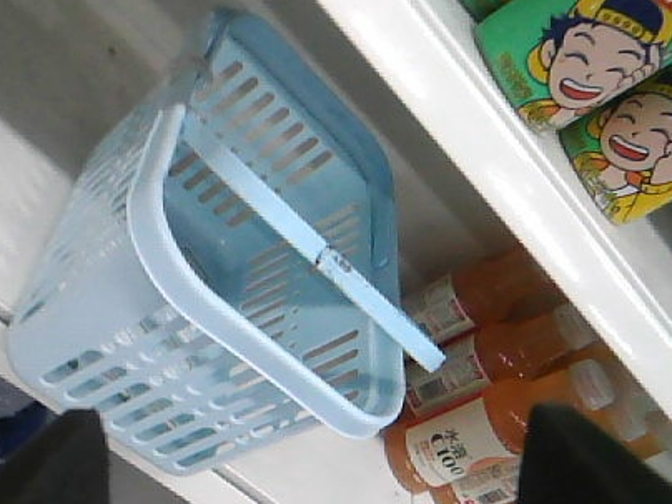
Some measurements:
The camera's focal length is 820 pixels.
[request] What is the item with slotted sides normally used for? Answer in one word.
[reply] Carrying
[request] depth check: the spot at column 247, row 291 beyond the spot at column 491, row 128? True or false?
[reply] True.
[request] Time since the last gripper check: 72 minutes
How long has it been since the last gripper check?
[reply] It has been 72 minutes since the last gripper check.
[request] Check whether the spot at column 182, row 431 lies at a greater depth than the spot at column 381, row 266. True or false?
[reply] False.
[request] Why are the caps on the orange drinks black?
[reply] The caps aren't black; they are a pale, whitish colour.
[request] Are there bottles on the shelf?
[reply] Yes, there are several bottles on the shelf.
[request] What's the z-distance of the basket located at column 223, row 258 from the camera? In cm, please. Leave out the unit.
[reply] 66.1
